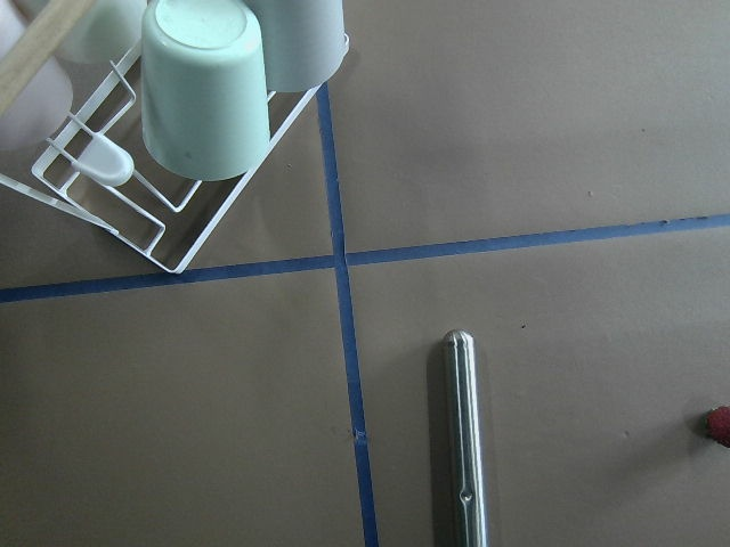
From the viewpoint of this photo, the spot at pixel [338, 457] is 40 centimeters away.
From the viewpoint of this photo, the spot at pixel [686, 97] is 44 centimeters away.
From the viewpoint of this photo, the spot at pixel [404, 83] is 42 centimeters away.
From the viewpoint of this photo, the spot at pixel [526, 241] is 42 centimeters away.
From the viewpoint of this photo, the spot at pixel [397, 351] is 41 centimeters away.
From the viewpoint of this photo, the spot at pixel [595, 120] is 43 centimeters away.
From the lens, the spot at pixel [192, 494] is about 39 centimeters away.
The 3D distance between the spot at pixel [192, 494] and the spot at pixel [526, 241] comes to 32 centimeters.
